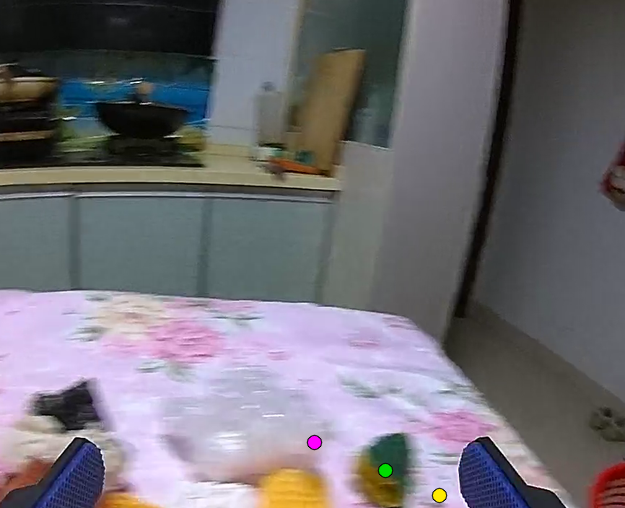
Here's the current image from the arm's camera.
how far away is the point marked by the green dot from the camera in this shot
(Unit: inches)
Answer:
around 10.7 inches
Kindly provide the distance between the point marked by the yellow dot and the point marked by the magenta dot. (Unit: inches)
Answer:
around 4.3 inches
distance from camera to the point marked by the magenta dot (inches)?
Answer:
around 11.0 inches
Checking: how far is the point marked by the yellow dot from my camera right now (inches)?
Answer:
around 11.4 inches
